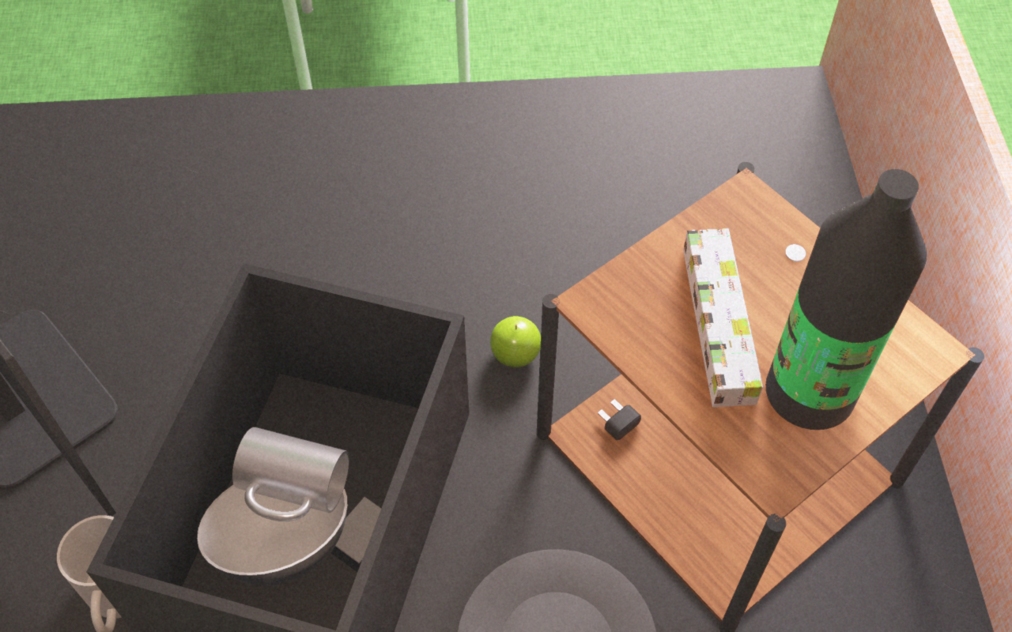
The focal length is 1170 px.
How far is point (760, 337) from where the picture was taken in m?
1.19m
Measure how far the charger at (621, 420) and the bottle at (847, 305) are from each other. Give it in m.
0.51m
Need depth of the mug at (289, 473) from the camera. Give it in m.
1.25m
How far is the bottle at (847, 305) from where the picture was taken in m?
0.96m
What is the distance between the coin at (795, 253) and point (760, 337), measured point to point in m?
0.12m
